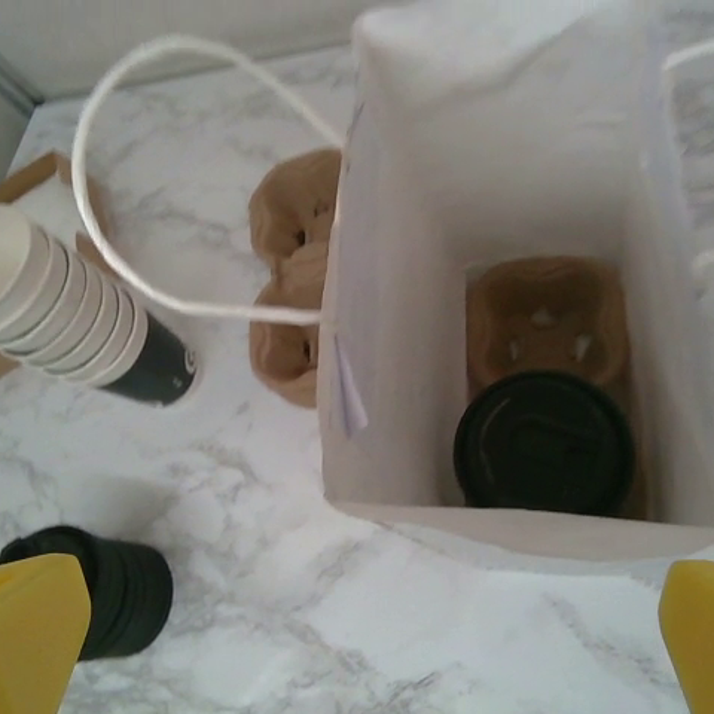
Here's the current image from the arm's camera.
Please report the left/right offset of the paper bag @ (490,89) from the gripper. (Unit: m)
right by 0.05 m
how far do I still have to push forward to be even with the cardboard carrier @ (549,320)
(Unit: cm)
35 cm
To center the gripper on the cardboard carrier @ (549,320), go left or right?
right
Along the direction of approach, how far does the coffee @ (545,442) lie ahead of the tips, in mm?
181 mm
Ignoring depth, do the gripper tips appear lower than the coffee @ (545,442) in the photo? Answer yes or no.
yes
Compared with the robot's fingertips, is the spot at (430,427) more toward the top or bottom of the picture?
top
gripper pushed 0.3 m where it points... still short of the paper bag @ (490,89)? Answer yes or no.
no
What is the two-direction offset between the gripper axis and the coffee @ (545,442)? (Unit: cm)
right by 9 cm / down by 9 cm
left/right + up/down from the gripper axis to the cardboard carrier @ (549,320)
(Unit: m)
right by 0.13 m / down by 0.09 m
